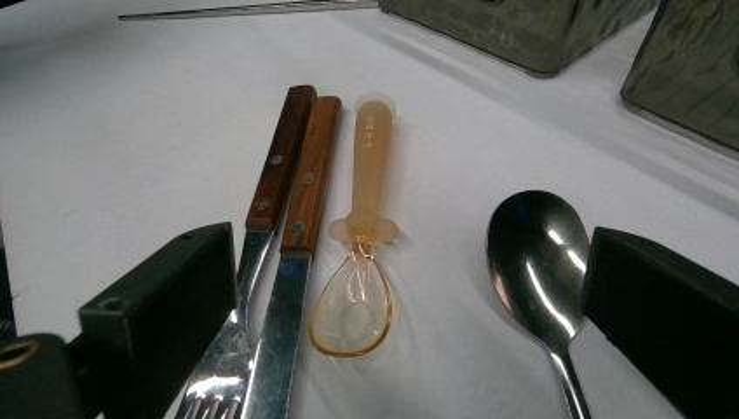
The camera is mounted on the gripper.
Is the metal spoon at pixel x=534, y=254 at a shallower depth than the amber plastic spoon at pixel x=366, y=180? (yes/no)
yes

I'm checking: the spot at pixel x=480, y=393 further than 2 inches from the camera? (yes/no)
yes

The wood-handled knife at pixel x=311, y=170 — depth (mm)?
170 millimeters

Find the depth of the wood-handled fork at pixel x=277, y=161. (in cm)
17.6 centimeters

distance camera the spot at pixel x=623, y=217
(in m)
0.142 meters

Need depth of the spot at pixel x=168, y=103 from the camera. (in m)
0.243 meters

